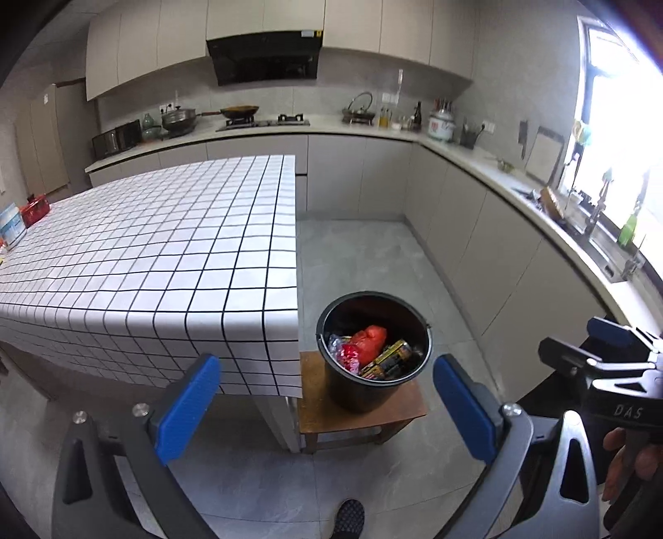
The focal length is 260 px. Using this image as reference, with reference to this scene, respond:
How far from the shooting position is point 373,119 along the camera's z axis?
187.3 cm

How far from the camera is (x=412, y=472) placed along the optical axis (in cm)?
76.4

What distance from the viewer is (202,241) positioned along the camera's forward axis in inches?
14.08

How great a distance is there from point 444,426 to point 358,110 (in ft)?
7.511

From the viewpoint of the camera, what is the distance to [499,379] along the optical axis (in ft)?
3.286

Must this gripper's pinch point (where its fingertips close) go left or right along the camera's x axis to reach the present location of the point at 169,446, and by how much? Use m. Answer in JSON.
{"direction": "left", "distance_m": 0.051}

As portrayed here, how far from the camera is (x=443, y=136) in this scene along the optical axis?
5.422 ft

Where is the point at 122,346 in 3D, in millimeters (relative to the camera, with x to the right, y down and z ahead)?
(-275, 86, 258)

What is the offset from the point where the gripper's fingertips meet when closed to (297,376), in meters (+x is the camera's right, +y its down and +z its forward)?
(-0.034, 0.089, 0.189)

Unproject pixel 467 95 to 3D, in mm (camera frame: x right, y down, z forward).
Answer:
(1291, -1681, 1526)

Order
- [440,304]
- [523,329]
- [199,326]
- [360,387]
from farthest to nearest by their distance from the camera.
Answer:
1. [440,304]
2. [523,329]
3. [360,387]
4. [199,326]

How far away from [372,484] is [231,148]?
6.965 feet

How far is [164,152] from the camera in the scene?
1.477 meters

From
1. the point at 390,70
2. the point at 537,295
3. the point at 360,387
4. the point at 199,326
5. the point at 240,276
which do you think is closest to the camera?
the point at 199,326

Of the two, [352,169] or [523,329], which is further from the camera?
[352,169]

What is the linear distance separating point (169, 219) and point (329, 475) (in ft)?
3.222

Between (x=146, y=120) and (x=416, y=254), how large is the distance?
8.730 ft

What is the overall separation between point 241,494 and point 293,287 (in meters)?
0.926

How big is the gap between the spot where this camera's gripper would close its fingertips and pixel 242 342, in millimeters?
165

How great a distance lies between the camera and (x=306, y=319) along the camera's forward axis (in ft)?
4.396

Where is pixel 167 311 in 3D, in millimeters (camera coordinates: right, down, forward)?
(-182, 33, 254)

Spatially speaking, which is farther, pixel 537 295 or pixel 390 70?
pixel 390 70

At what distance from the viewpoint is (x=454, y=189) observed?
1317 millimetres

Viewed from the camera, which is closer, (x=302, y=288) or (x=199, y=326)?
(x=199, y=326)

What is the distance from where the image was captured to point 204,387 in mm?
94

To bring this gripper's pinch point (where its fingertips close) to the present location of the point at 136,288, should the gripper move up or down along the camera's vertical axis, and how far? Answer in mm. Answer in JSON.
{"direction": "up", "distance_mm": 28}

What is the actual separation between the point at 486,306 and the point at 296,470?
3.903 feet
